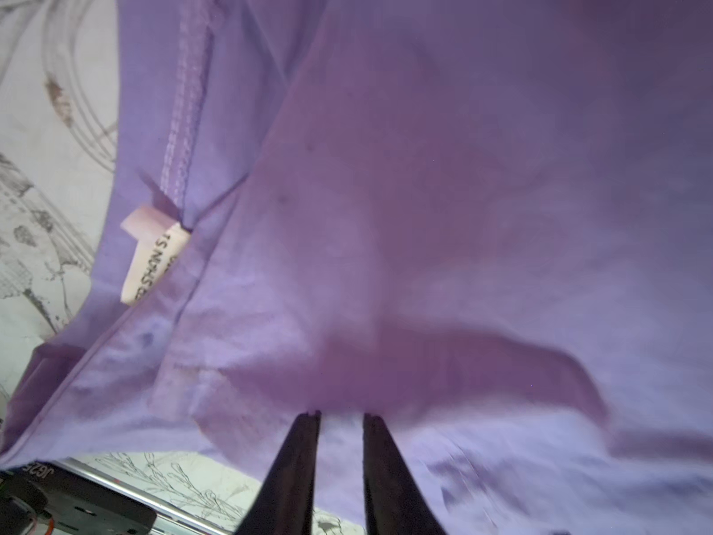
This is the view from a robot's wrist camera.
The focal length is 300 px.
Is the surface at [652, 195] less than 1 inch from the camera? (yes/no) no
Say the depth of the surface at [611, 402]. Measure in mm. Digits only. 111
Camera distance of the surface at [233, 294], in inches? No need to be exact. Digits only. 4
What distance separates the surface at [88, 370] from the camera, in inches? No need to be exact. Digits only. 4
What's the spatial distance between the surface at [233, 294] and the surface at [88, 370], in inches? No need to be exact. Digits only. 3
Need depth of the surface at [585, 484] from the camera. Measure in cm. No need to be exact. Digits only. 13
